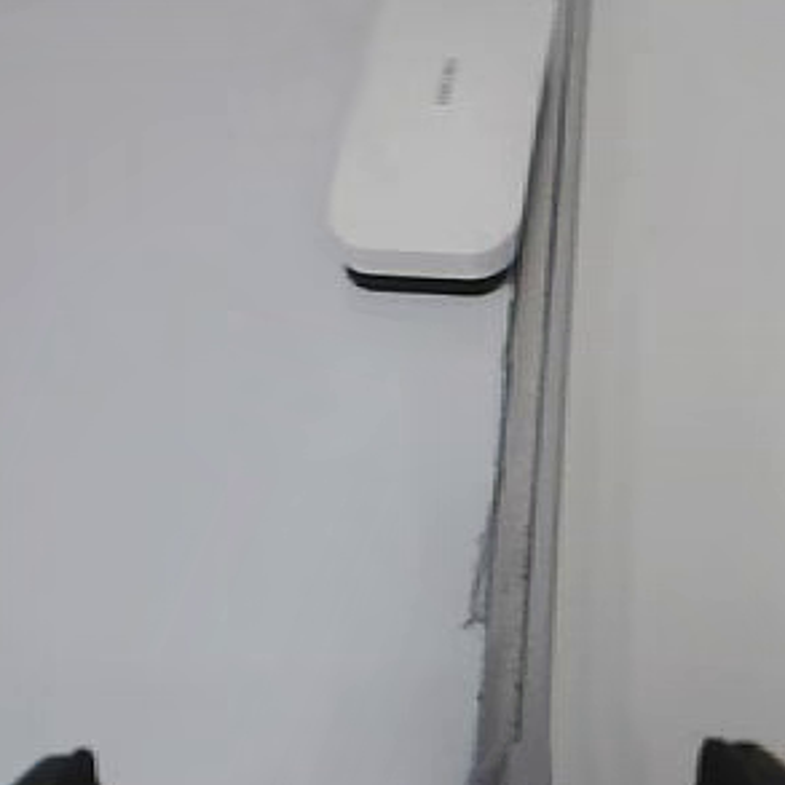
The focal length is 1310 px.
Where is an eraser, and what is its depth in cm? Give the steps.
Position in the image: (446, 135)
Edge pixels: (348, 109), (533, 140)
Apparent span = sqrt((533 - 348)**2 + (140 - 109)**2) = 188 px
Real span ~ 6.4 cm
Depth = focal length * real span / apparent span = 1310 * 6.4 / 188 = 44.6 cm
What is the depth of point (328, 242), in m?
0.44
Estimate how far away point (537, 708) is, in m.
0.34
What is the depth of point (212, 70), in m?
0.50
